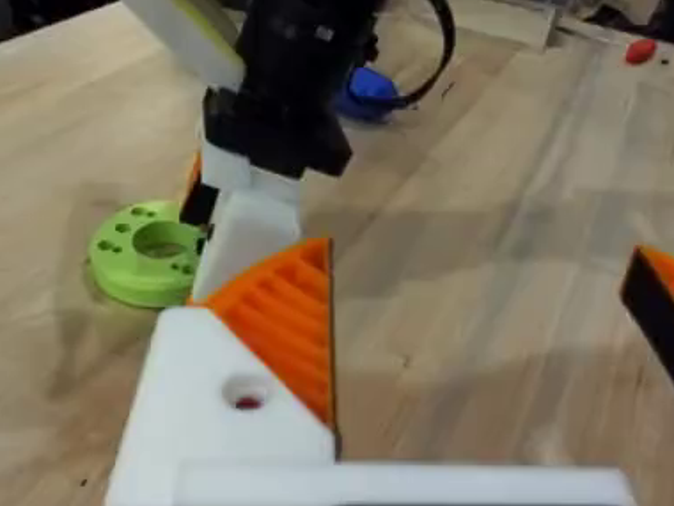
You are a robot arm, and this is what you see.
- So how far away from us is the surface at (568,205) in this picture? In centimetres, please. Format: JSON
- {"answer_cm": 53.3}
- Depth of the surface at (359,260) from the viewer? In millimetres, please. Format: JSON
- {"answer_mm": 449}
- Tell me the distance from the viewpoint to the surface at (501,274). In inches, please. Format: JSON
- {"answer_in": 17.9}
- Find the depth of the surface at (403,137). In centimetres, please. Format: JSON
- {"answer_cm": 59.3}
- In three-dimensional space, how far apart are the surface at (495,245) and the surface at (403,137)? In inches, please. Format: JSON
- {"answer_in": 6.4}
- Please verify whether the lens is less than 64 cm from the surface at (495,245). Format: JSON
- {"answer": true}
